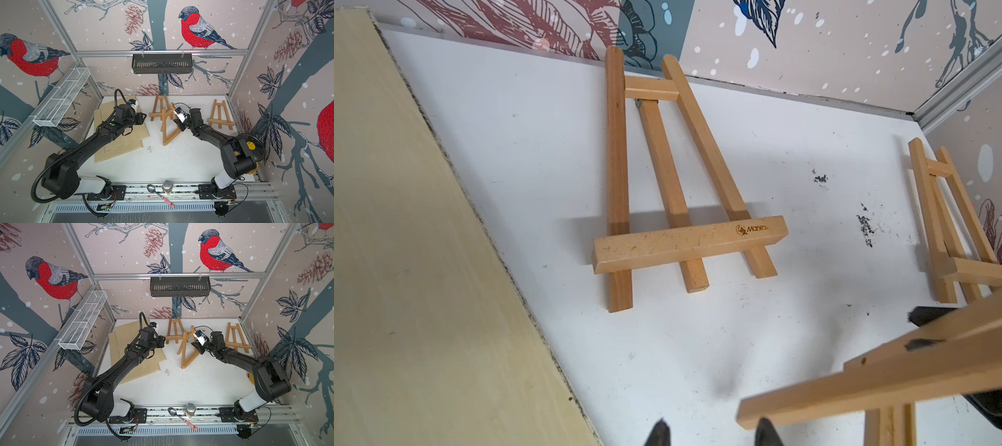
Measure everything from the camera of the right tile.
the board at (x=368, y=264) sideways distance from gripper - Left by 22cm
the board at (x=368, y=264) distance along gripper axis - 13cm
